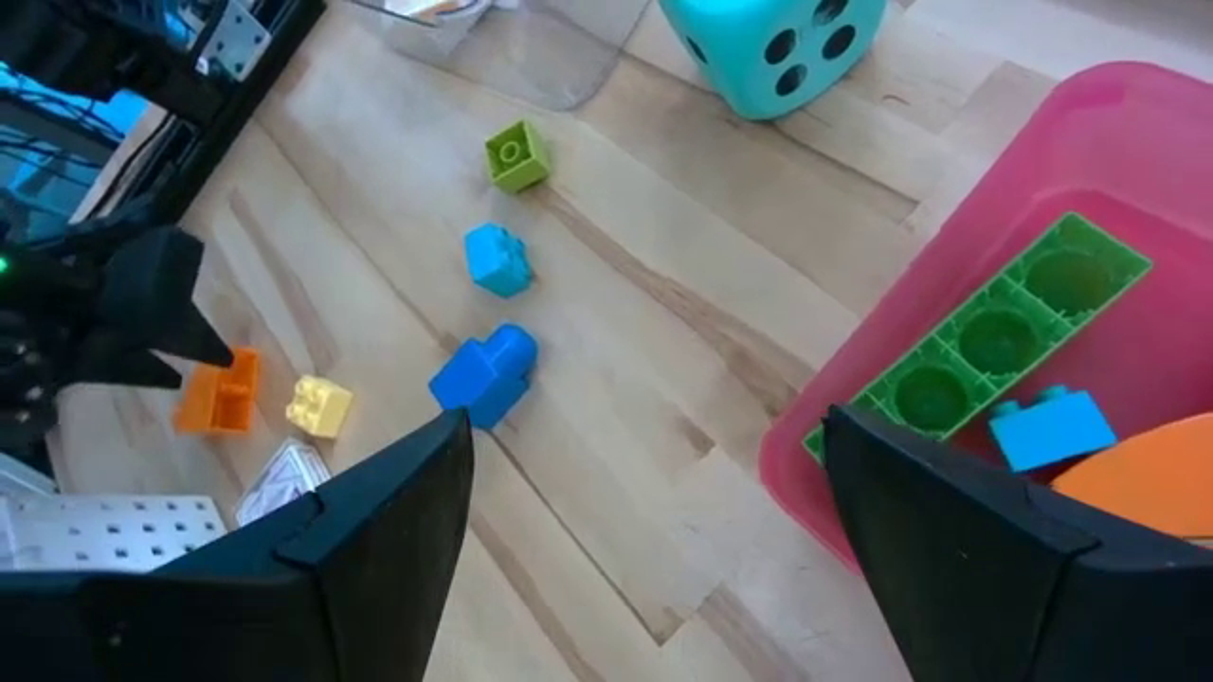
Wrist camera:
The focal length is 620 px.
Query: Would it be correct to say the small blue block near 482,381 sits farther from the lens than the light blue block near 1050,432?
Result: Yes
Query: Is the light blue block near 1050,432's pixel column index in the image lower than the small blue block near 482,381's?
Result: No
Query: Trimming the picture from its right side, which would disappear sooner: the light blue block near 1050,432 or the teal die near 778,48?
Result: The light blue block
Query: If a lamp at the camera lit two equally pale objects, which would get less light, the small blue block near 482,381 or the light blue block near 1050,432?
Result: The small blue block
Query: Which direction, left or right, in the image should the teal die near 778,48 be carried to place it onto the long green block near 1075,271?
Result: Right
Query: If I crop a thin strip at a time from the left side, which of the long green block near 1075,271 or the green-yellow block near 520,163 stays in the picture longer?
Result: The long green block
